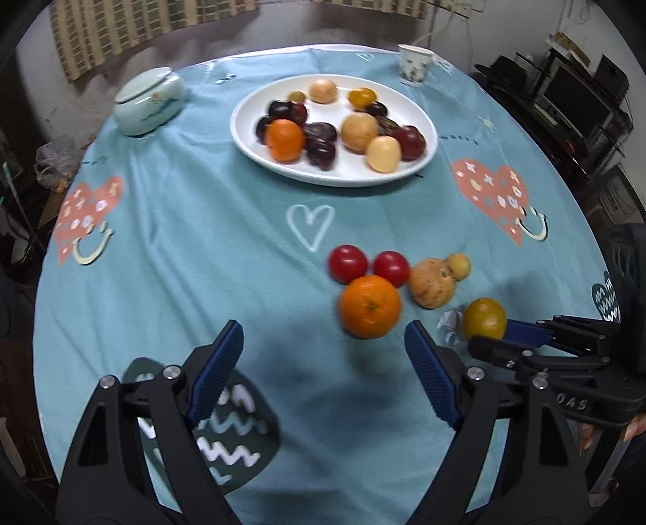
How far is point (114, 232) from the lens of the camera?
0.683 feet

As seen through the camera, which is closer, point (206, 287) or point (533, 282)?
point (206, 287)

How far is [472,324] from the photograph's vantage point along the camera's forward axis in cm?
15.2

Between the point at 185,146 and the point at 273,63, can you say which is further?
the point at 273,63

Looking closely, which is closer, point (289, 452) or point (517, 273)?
point (289, 452)

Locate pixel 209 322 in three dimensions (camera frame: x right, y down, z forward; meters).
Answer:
(-0.091, 0.053, 0.179)

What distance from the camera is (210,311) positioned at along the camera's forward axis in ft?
0.60

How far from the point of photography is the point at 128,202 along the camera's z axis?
225 millimetres

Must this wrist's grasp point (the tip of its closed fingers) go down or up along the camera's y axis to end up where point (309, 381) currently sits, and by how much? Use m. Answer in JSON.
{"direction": "down", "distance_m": 0.057}

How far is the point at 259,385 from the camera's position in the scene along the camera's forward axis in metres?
0.16

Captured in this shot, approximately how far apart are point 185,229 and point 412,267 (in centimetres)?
21.7

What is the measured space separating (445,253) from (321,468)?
0.22 m

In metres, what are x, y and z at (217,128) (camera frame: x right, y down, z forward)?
(-0.147, -0.177, 0.290)

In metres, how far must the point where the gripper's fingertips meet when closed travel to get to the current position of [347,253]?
0.07

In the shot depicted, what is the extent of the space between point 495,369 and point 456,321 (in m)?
0.07

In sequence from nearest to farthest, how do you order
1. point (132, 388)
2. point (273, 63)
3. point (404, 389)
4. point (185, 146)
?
point (132, 388) < point (404, 389) < point (185, 146) < point (273, 63)

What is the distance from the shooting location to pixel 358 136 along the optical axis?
0.24 metres

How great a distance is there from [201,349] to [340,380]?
0.378 ft

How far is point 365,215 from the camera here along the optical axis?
23.1 centimetres

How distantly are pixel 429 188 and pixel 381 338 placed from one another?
17.7 cm

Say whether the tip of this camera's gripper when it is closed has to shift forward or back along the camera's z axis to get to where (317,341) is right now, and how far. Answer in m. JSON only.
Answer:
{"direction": "forward", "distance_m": 0.051}

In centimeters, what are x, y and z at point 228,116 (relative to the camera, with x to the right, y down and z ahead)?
(-13.8, -20.3, 30.3)

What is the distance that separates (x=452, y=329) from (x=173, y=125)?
45.3 cm

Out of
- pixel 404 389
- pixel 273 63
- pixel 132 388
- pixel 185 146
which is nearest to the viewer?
pixel 132 388

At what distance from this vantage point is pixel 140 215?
0.22m

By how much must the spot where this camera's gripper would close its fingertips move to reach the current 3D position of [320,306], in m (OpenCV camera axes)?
(-0.002, 0.005, 0.064)

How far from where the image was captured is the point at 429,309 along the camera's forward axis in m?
0.20
